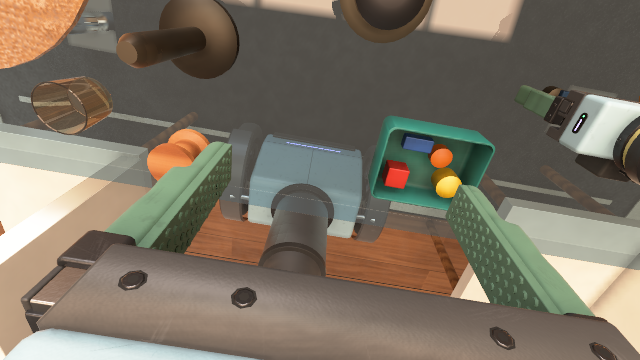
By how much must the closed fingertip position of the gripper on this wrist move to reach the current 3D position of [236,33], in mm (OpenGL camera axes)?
(-107, 168, -197)

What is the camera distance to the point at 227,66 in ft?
1.191

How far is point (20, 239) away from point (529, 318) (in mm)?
687

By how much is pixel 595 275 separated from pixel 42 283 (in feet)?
3.962

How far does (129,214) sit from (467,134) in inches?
14.83

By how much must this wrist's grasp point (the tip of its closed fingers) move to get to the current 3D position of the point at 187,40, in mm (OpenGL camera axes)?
(-142, 138, -148)

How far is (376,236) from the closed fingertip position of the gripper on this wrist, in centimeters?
90.3

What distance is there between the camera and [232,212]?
1.001 m

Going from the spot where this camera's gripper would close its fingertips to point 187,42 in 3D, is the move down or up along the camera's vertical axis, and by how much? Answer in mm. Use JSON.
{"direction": "up", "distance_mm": 136}

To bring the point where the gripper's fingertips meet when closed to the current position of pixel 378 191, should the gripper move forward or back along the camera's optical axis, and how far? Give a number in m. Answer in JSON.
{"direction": "forward", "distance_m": 0.262}

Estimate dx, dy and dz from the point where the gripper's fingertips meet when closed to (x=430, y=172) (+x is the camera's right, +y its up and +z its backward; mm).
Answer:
(144, 11, -279)

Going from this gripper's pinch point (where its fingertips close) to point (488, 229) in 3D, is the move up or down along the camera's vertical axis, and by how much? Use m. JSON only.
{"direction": "down", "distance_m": 0.019}

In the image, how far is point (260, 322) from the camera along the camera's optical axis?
5.4 centimetres

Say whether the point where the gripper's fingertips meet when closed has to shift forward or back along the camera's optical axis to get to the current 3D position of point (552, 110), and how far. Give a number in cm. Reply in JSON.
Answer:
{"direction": "forward", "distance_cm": 15.4}

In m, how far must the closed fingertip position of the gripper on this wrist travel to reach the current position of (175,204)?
0.079

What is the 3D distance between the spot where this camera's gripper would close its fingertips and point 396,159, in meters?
0.290

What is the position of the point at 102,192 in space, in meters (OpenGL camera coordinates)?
(-0.463, -0.027, -0.650)

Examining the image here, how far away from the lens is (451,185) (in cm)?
40.5

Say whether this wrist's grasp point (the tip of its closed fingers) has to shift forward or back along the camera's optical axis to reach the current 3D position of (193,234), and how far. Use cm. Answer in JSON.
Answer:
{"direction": "back", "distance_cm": 4.0}

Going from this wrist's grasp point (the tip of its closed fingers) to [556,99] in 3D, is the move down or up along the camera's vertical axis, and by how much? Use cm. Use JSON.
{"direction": "up", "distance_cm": 8.1}
